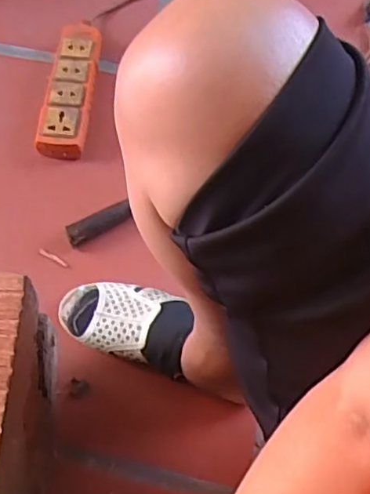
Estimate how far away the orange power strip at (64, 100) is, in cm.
78.7
